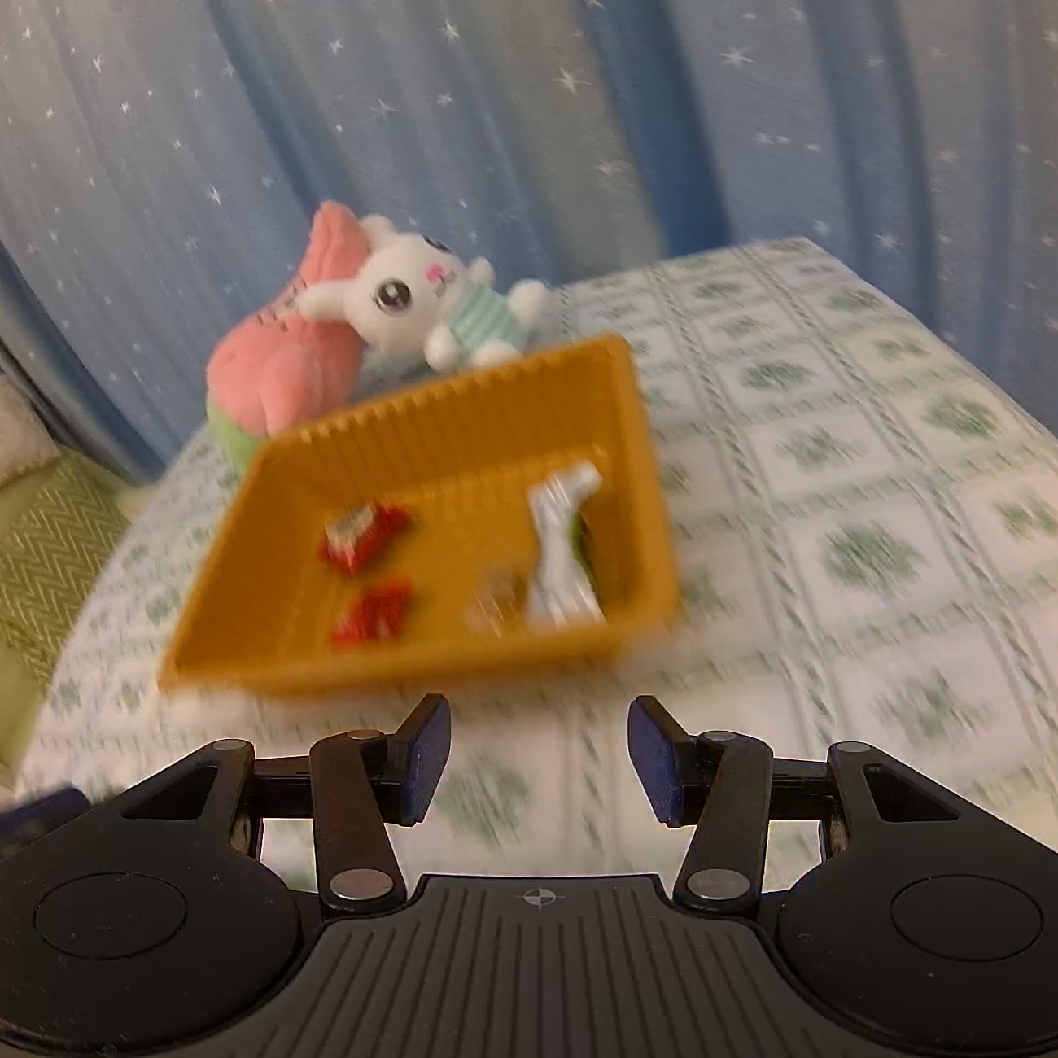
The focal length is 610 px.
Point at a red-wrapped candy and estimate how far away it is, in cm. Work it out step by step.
Position in the image: (352, 541)
Edges: (329, 561), (390, 505)
Size in pixels = sqrt((390 - 329)^2 + (561 - 505)^2) = 83 px
True size ≈ 5.2 cm
Depth = focal length * true size / size in pixels = 610 * 5.2 / 83 = 38.2 cm
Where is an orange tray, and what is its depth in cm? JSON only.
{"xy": [456, 449], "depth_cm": 39.8}
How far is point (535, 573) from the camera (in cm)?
31.4
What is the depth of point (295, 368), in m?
0.43
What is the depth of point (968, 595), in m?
0.24
